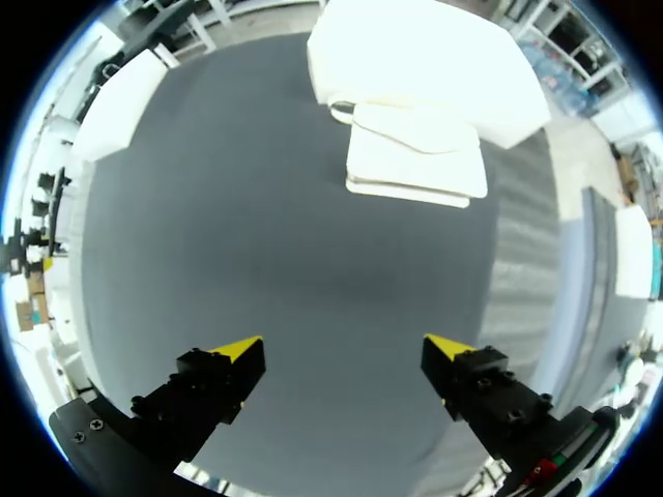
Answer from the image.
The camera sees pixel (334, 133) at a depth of 0.317 metres.
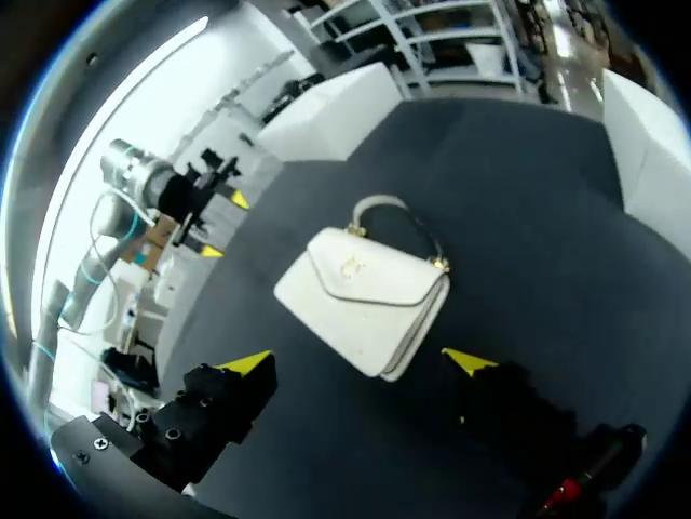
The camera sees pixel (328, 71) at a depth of 1.401 metres.
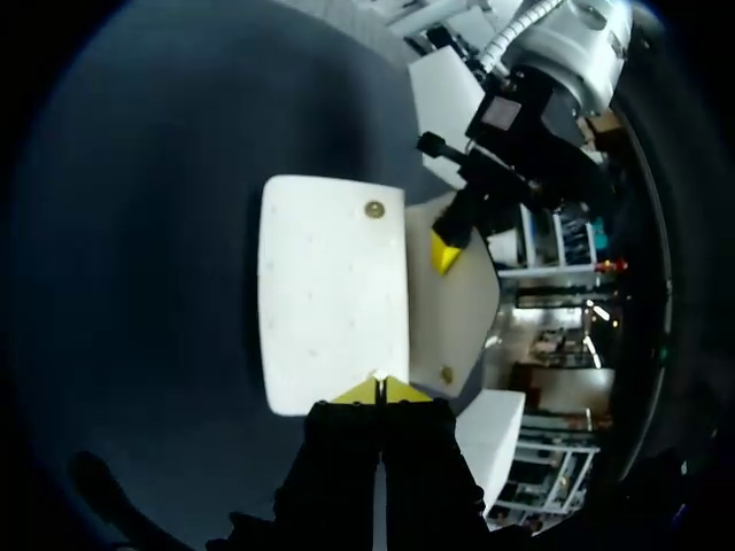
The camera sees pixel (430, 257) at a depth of 0.234 metres.
